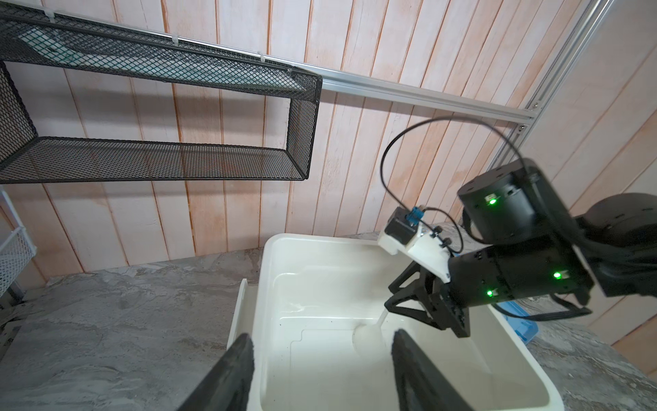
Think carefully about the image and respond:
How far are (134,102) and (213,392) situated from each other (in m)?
0.42

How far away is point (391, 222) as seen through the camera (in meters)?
0.28

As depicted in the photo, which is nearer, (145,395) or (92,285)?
(145,395)

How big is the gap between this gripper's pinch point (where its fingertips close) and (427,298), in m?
0.23

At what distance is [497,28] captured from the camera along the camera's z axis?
52.2 centimetres

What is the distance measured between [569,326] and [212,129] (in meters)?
0.91

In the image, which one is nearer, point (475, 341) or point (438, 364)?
point (475, 341)

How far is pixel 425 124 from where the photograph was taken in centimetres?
59.0

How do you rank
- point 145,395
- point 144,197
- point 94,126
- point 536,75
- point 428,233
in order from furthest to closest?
1. point 536,75
2. point 144,197
3. point 94,126
4. point 145,395
5. point 428,233

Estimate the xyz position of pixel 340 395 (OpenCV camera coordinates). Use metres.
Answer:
(0.029, 0.263, 0.353)

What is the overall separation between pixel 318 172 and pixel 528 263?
1.310ft

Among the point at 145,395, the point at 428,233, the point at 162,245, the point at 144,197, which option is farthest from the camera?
the point at 162,245

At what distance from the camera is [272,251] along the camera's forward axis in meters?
0.33

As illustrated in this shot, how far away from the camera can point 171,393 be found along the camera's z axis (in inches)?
12.63

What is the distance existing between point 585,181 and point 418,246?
686 millimetres

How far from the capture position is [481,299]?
0.26 metres

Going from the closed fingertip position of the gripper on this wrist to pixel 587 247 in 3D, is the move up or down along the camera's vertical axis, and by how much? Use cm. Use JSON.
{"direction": "up", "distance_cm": 2.3}

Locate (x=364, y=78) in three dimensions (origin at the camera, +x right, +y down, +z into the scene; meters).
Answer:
(0.078, -0.224, 0.413)

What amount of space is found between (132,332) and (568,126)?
108.9 centimetres

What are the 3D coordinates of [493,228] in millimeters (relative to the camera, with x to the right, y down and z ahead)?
(169, 15, 224)

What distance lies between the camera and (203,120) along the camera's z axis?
391 millimetres

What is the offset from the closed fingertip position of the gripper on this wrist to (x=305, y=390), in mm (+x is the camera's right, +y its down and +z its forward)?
(-24, 201, 254)

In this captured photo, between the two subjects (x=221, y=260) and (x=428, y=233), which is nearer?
(x=428, y=233)

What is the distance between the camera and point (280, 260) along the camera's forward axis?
1.204ft

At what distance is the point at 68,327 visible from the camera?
36.0 cm

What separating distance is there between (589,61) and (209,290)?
104.6 cm

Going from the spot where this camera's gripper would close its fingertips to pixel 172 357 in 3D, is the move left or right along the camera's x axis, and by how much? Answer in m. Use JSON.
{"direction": "left", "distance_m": 0.229}
